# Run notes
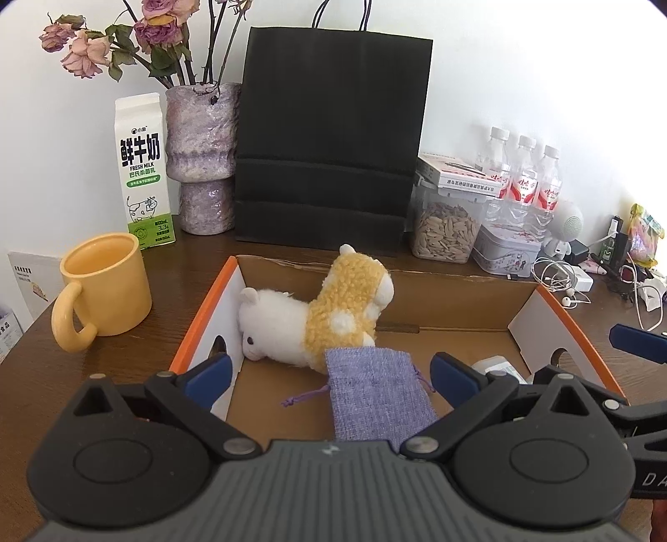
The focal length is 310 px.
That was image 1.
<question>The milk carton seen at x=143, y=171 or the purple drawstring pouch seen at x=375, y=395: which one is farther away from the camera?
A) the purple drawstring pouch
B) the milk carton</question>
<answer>B</answer>
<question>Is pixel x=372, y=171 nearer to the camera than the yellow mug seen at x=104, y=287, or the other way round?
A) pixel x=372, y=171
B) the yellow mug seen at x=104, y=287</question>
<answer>B</answer>
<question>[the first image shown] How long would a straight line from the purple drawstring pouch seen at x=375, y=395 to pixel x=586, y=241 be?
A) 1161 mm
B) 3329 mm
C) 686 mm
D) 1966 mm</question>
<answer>C</answer>
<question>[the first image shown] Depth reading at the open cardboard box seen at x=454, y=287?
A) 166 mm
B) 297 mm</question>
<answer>B</answer>
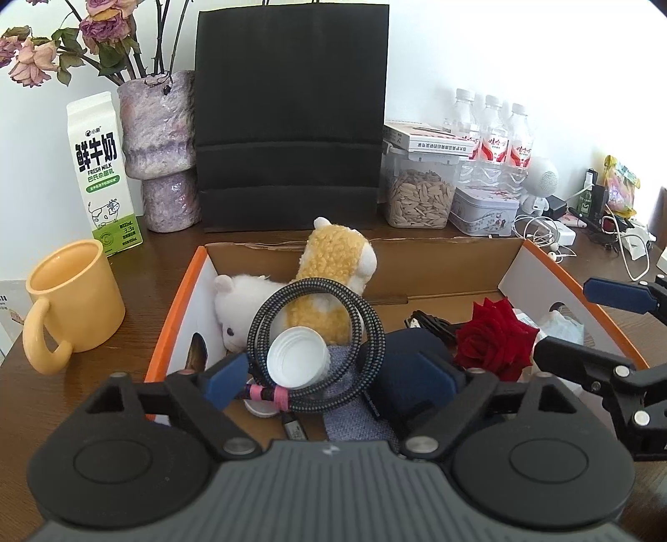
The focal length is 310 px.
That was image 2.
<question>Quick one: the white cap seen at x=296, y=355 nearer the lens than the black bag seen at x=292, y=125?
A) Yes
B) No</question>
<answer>A</answer>
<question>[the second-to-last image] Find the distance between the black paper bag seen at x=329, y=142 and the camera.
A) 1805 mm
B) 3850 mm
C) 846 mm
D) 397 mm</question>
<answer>D</answer>
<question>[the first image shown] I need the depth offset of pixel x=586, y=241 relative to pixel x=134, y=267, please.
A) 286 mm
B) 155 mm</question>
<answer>A</answer>
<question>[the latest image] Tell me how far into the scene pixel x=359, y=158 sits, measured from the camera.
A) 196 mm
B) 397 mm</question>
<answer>B</answer>
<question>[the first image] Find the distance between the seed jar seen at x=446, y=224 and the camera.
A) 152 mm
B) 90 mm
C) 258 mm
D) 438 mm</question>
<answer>D</answer>
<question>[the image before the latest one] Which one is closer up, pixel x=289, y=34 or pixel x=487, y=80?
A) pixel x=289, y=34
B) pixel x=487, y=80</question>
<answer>A</answer>
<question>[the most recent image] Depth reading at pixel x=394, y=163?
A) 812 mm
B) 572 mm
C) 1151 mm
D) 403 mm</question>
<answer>D</answer>
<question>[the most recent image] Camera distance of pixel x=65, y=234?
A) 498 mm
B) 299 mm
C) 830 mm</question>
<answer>A</answer>
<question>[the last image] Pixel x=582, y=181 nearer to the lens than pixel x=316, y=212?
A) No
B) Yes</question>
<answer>A</answer>
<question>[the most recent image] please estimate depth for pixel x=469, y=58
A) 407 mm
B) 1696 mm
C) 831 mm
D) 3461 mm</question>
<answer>A</answer>
